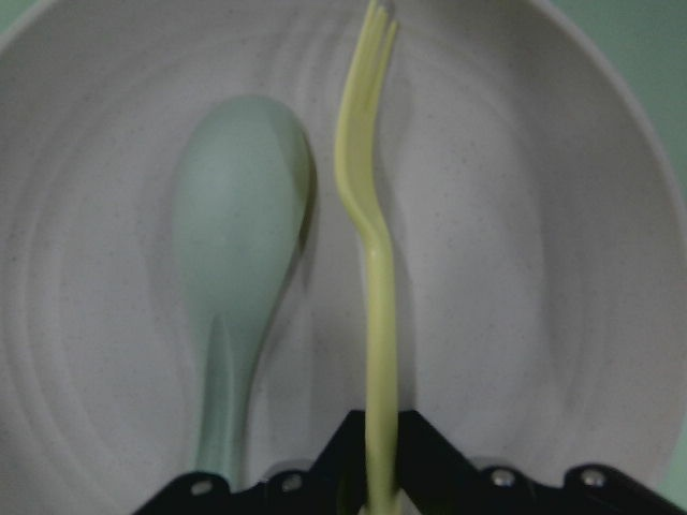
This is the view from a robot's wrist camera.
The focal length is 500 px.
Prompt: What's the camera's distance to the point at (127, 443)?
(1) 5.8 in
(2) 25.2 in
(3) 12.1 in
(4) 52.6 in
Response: 1

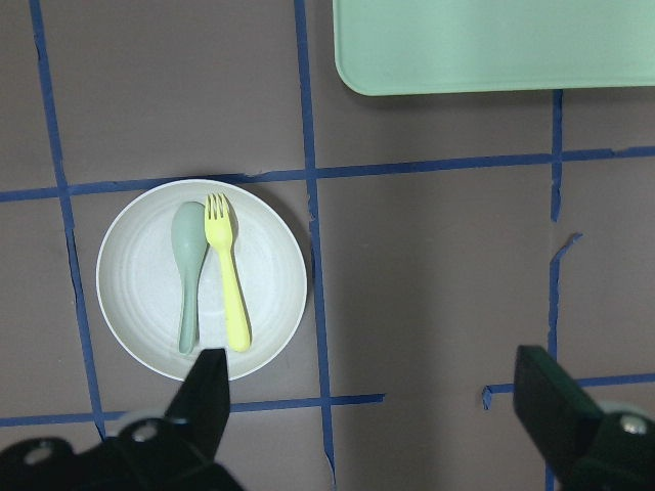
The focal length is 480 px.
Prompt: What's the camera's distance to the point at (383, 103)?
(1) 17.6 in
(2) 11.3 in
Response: 1

